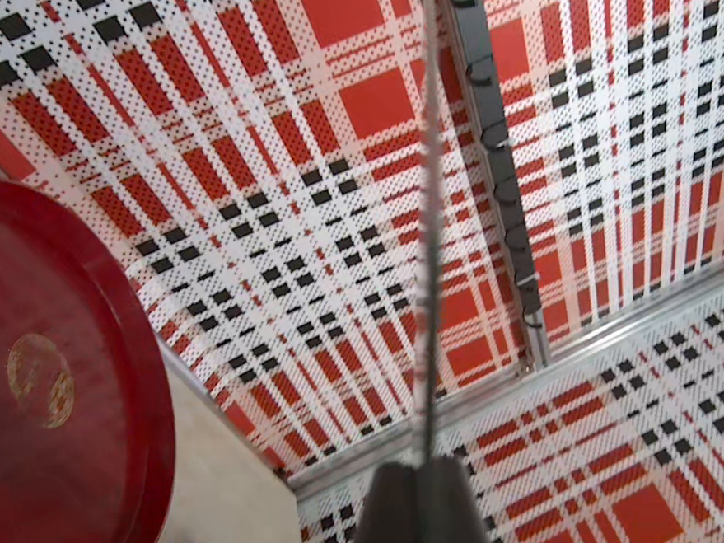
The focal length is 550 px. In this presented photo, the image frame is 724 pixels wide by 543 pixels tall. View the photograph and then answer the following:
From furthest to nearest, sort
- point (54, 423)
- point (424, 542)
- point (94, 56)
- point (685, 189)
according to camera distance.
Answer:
point (685, 189), point (94, 56), point (54, 423), point (424, 542)

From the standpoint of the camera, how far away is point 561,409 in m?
0.931

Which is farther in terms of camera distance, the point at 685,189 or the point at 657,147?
the point at 685,189

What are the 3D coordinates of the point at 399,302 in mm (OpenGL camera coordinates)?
(59, -38, -819)

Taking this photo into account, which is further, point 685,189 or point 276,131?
point 685,189

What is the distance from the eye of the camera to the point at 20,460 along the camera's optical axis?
427mm

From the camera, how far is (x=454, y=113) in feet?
2.025

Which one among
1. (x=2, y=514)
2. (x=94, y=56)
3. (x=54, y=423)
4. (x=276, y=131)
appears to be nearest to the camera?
(x=2, y=514)

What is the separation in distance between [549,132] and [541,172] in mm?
58

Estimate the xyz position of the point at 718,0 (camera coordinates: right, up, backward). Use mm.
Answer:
(424, 300, -584)

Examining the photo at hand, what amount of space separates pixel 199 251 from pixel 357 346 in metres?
0.283

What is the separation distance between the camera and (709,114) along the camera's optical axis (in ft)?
2.299

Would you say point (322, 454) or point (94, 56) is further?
point (322, 454)

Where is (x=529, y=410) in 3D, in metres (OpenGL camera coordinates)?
(0.284, -0.212, -0.950)

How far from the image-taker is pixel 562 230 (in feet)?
2.566

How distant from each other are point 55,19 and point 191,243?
0.269m

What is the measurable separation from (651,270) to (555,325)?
0.183 metres

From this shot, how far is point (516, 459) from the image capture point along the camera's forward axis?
913 millimetres

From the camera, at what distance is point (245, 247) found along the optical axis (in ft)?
2.291

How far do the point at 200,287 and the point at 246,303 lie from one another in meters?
0.065

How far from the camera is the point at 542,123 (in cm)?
64.6

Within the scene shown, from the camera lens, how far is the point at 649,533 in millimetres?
792

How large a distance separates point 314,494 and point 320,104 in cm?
64.7
